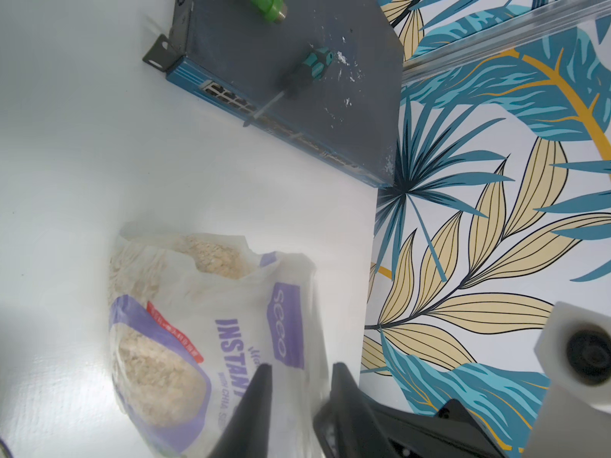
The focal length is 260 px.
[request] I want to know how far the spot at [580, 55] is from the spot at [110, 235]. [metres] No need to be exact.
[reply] 0.72
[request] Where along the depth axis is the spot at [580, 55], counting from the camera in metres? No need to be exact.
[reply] 0.44
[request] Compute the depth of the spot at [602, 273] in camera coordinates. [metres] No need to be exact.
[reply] 0.39
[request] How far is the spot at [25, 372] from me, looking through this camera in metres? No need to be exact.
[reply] 0.18
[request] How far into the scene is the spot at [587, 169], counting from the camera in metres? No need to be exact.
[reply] 0.41
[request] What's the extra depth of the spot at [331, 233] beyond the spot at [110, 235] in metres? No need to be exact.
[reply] 0.24
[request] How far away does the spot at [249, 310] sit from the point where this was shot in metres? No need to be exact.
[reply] 0.11
